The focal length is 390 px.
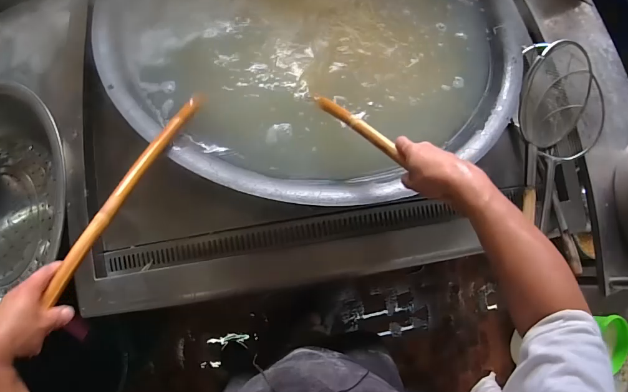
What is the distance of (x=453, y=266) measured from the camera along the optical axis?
1.556 meters

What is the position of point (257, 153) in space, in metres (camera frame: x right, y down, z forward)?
(-0.096, -0.075, 0.659)

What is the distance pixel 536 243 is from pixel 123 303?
68.8cm

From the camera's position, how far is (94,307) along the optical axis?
64.3 centimetres

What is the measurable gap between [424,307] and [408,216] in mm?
907

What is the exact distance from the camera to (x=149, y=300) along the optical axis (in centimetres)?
66.4

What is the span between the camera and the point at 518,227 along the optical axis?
0.397 m

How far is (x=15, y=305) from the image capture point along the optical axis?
1.000ft

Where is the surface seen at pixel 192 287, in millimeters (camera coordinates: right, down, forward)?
(-227, 169, 680)

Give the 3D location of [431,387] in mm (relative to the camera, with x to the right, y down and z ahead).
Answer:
(530, 810, 1473)

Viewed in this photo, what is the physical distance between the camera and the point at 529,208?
2.379 feet

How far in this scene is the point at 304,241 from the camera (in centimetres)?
73.3

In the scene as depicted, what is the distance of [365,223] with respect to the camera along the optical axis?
0.748 meters

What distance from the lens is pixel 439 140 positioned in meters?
0.718

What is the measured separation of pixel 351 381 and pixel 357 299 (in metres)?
1.128
